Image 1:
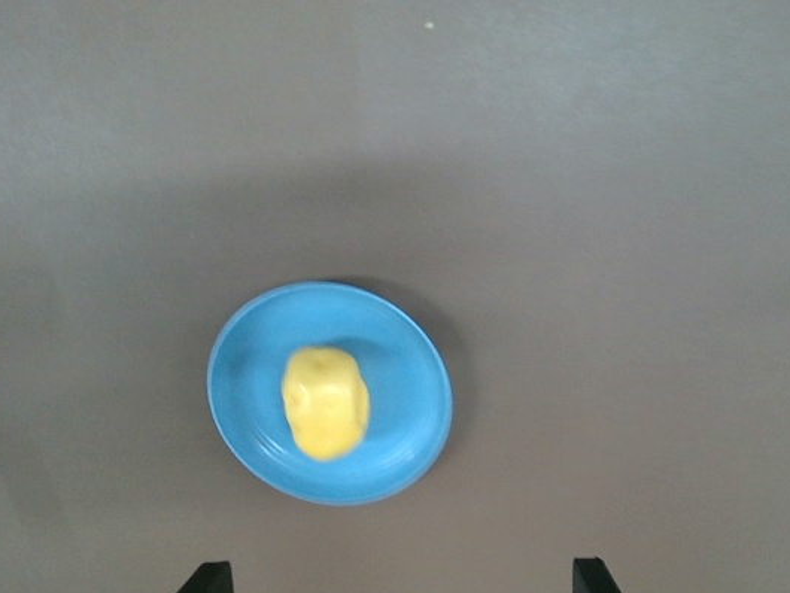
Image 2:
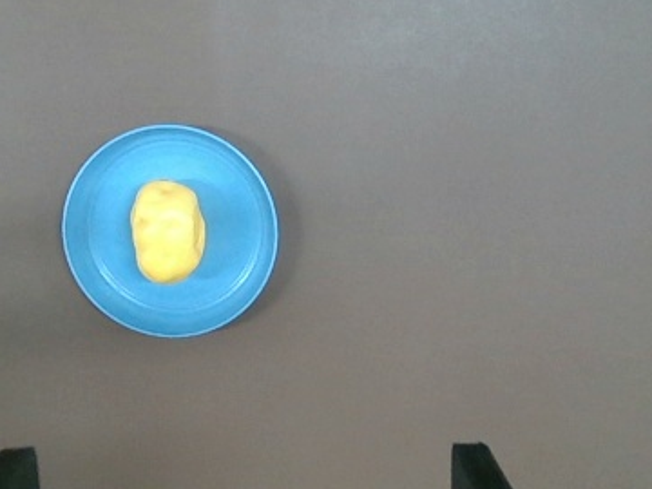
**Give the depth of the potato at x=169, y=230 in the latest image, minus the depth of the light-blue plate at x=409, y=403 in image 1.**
5.0 in.

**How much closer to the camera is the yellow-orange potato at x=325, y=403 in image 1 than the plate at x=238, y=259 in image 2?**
8.8 in.

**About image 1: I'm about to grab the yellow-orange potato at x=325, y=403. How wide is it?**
About 2.5 in.

